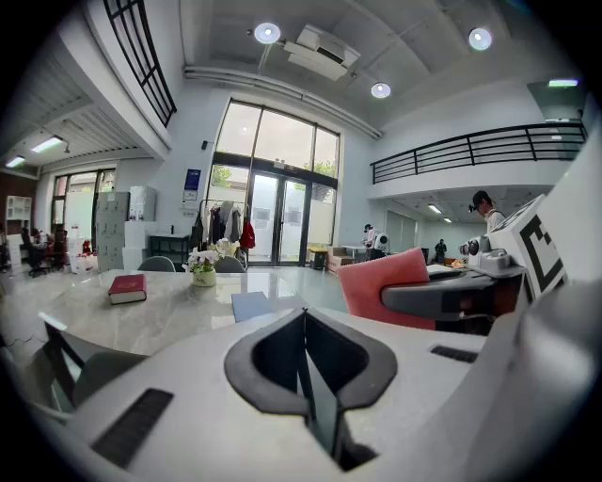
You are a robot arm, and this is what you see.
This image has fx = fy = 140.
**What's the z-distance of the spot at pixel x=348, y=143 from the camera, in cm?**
It's about 411.3 centimetres away.

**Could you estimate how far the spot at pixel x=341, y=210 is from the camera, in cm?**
About 407.7 centimetres.

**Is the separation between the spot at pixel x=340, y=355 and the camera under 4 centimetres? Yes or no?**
no

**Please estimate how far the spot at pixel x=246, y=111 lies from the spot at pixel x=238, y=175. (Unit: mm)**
About 1982 millimetres, straight-line.

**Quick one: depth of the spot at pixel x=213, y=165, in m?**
Maybe 2.924 metres.

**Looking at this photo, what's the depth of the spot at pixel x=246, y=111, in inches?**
It's 119.2 inches away.

